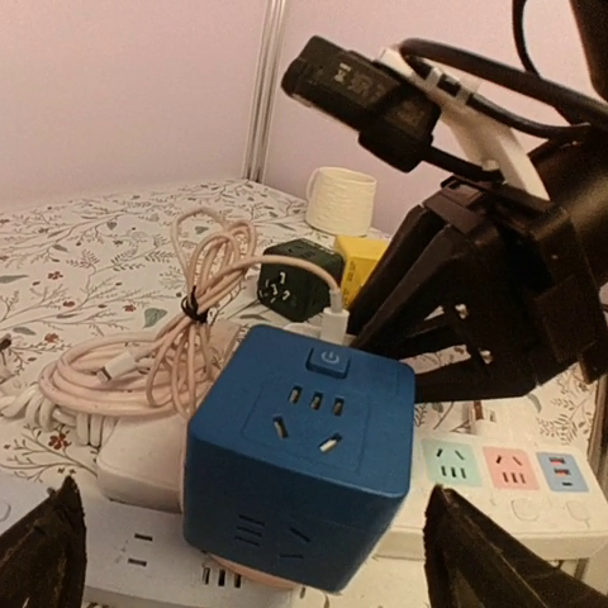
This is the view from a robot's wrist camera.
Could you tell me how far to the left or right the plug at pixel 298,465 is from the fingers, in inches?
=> 0.4 in to the right.
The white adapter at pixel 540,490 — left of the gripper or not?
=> No.
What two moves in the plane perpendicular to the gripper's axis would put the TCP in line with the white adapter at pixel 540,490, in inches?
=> 6.5 in to the right; 3.8 in down.
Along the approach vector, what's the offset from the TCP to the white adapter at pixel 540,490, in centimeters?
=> 6.6 cm.
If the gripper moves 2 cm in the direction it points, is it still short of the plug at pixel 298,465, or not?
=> No.
